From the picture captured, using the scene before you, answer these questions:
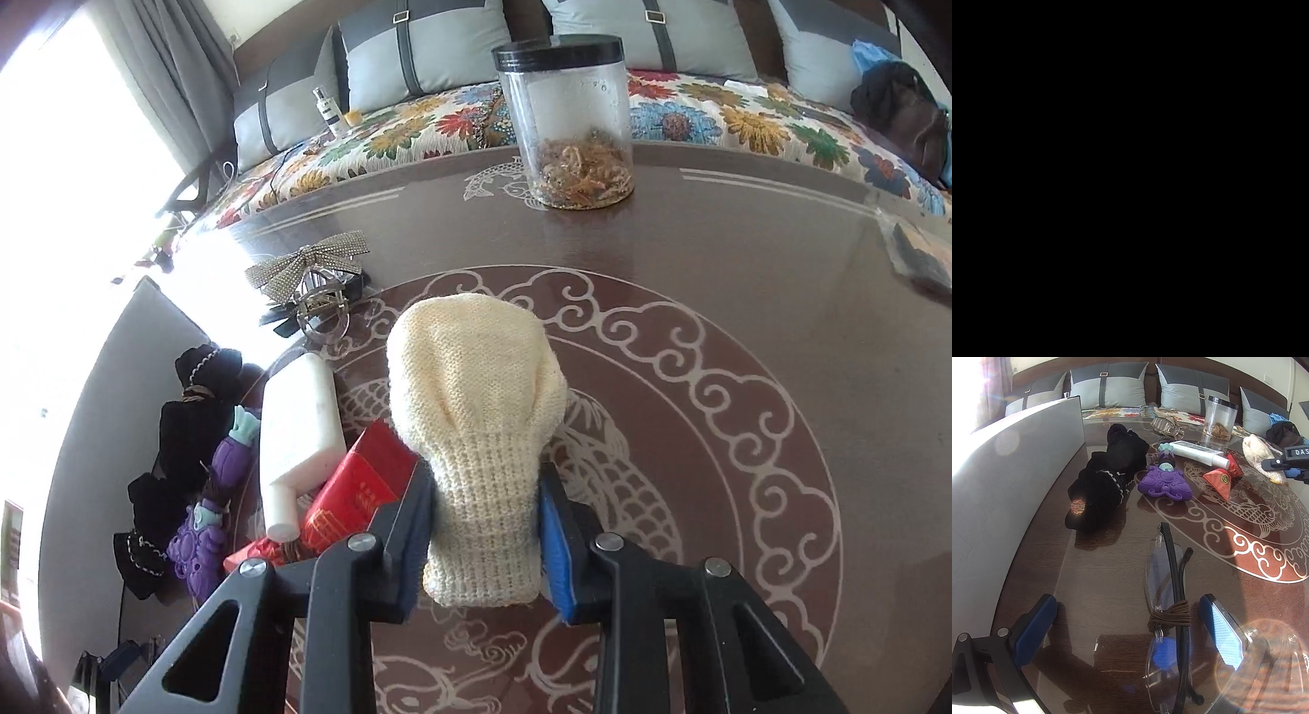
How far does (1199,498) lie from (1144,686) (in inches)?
7.43

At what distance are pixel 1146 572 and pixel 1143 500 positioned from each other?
0.082m

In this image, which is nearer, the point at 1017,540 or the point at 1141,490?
the point at 1017,540

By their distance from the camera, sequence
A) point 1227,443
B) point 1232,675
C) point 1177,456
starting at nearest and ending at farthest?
point 1232,675, point 1177,456, point 1227,443

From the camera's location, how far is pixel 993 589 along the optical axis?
9.8 centimetres

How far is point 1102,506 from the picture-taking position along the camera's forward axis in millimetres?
135

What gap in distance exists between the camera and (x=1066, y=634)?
0.310 ft

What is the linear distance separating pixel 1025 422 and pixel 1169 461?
0.560ft

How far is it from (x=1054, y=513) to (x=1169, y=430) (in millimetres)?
252

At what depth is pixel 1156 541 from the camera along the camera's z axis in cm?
14.4

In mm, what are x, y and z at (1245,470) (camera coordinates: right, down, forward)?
(216, -127, 249)

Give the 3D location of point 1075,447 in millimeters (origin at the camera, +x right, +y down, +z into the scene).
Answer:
(-92, -149, 248)

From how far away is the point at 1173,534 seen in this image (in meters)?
0.149

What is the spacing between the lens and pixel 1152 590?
117 mm

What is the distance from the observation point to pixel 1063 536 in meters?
0.146

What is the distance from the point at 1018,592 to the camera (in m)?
0.111

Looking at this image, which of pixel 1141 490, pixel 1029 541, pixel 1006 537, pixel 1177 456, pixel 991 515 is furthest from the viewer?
pixel 1177 456

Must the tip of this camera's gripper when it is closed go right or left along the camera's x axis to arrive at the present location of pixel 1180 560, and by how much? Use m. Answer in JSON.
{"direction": "right", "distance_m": 0.043}

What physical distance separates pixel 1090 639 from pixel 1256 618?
0.429ft

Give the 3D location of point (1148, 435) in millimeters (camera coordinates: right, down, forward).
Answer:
(39, -215, 316)

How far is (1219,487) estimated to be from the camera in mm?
176

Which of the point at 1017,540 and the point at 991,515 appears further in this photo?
the point at 1017,540

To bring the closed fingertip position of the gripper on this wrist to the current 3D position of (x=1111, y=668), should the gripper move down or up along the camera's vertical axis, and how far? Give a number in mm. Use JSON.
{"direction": "down", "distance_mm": 40}

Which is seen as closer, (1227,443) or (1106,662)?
(1106,662)

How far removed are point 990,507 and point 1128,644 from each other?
14.0 centimetres

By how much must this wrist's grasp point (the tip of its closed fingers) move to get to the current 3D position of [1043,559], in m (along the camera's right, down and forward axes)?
(-0.072, -0.024, 0.003)

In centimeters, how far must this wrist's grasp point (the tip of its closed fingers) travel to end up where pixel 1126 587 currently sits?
1.2
